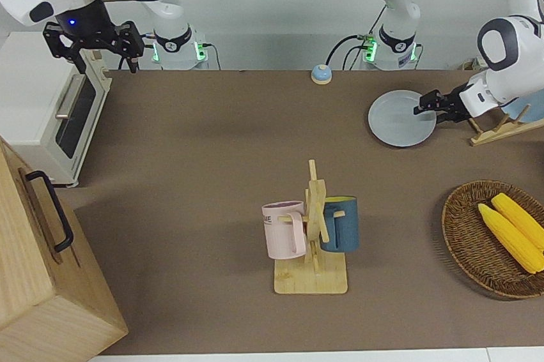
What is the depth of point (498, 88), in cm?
86.3
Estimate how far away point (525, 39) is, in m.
0.806
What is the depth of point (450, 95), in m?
0.974
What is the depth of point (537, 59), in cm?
78.7
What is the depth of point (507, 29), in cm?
81.6
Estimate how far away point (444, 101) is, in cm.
98.2
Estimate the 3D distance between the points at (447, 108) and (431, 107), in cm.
4.0
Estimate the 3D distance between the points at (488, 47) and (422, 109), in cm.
23.8
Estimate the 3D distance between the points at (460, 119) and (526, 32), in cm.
29.1
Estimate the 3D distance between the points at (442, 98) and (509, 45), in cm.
20.5
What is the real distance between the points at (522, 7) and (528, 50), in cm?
15.6
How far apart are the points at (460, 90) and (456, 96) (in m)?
0.017
